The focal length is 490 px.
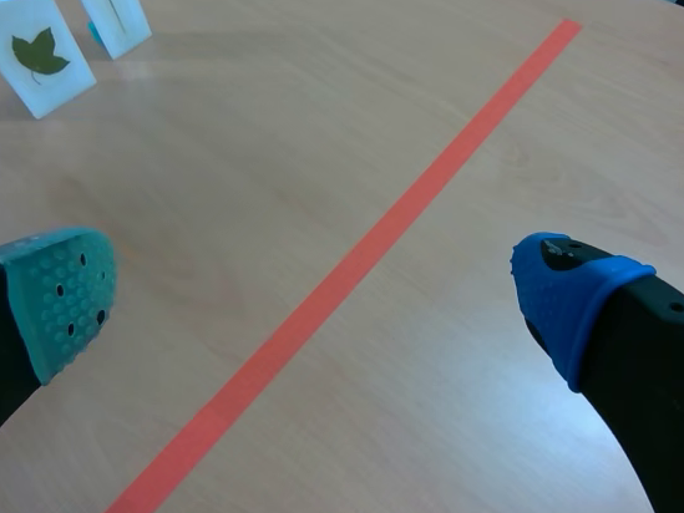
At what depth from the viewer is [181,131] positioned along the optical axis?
0.403 m

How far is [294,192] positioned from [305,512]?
21.4cm

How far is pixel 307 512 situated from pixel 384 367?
9.1cm

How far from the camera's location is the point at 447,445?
283 mm

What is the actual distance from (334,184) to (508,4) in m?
0.285

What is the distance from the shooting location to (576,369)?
0.301 ft

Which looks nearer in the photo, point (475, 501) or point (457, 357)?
point (475, 501)

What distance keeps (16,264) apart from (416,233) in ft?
0.939

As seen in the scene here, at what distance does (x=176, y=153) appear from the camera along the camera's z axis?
1.286 ft

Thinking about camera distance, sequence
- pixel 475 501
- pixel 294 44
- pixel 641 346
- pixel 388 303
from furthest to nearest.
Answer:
pixel 294 44 > pixel 388 303 > pixel 475 501 > pixel 641 346

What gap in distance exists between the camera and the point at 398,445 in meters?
0.284

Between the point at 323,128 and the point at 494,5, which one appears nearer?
the point at 323,128

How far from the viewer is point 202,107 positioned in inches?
16.35

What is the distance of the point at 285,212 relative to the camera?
1.189ft

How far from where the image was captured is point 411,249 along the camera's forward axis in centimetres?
34.5

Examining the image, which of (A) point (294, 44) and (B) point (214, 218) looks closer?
(B) point (214, 218)

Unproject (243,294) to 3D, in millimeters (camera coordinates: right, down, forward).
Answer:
(-66, 25, 332)

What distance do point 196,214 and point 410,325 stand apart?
17.6 centimetres

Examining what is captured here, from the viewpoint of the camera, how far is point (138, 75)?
43.7 centimetres

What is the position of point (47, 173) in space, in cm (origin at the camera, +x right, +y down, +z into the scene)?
(-23.1, -6.5, 38.6)

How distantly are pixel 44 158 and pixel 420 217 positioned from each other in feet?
0.994

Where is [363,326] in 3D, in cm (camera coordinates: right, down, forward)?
(1.4, 4.5, 31.8)

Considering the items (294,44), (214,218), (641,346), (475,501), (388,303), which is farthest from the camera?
(294,44)
